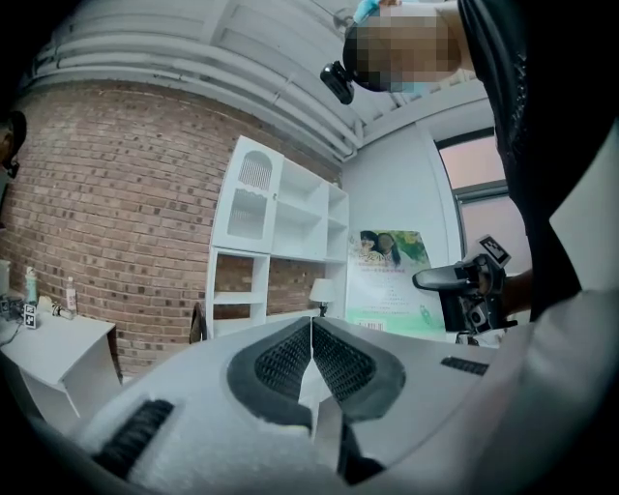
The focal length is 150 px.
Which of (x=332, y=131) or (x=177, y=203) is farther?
(x=332, y=131)

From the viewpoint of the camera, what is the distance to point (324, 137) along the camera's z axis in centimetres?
132.8

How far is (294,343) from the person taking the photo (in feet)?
0.277

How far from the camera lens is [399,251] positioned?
0.731 ft

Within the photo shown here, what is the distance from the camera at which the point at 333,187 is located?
1134 mm

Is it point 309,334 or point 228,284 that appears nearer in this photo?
point 309,334

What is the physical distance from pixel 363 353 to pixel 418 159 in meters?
1.686

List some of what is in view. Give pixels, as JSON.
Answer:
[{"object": "table", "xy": [58, 339]}]

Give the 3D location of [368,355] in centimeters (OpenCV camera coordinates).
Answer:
(2.8, 5.1, 5.8)

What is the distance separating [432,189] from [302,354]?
58.36 inches

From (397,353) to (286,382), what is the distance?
0.067m

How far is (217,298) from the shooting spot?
62.8cm

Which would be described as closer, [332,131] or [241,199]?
[241,199]

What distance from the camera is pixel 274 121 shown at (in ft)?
3.724

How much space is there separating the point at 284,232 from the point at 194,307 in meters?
0.775

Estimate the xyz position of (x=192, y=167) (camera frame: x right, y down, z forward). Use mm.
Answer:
(-784, -539, 747)

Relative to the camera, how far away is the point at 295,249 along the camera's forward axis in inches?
45.91

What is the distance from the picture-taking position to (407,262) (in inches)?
8.20
